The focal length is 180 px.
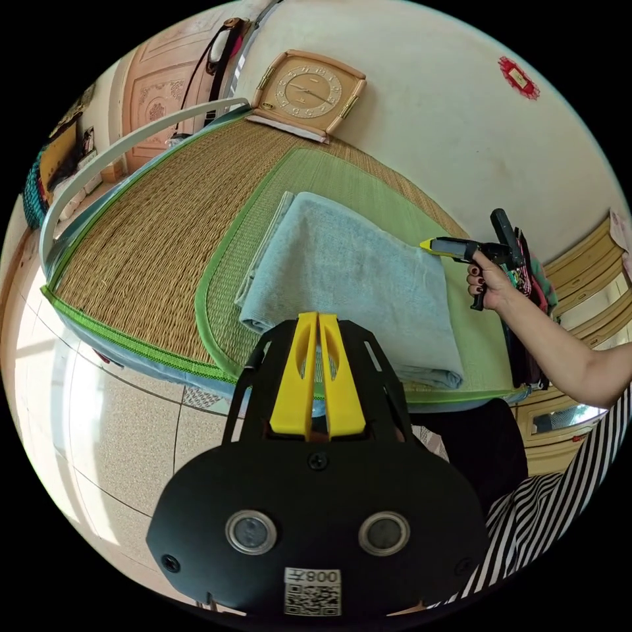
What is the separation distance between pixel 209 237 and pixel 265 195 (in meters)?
0.181

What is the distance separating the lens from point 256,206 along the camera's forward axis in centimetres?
33.5

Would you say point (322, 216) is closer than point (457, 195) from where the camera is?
Yes

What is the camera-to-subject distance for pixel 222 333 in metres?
0.229

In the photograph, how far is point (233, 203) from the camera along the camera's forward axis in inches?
12.50

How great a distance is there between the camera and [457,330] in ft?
1.668

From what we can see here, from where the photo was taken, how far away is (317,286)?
0.944 ft

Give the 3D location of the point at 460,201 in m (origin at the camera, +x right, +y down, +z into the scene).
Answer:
(0.908, -0.783, 0.825)

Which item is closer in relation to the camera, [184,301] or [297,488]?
[297,488]

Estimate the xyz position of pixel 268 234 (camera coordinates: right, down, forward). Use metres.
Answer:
(-0.092, -0.163, 0.308)

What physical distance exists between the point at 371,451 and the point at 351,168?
34.10 inches

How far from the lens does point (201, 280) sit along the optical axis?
0.242 m

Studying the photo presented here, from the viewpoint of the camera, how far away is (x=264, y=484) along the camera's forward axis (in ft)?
0.134

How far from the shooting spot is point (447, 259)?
2.128 ft

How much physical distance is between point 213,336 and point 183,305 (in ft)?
0.228

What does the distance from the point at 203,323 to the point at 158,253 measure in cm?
15.7

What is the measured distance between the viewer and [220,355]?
217mm

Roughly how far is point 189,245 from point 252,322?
18.8cm

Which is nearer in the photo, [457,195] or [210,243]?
[210,243]

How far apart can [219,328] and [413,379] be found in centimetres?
36.1

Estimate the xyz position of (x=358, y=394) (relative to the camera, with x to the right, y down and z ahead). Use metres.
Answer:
(0.016, 0.030, 0.073)

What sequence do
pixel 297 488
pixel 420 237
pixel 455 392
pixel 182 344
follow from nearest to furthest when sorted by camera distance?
1. pixel 297 488
2. pixel 182 344
3. pixel 455 392
4. pixel 420 237

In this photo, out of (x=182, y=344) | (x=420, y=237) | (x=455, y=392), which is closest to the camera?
(x=182, y=344)
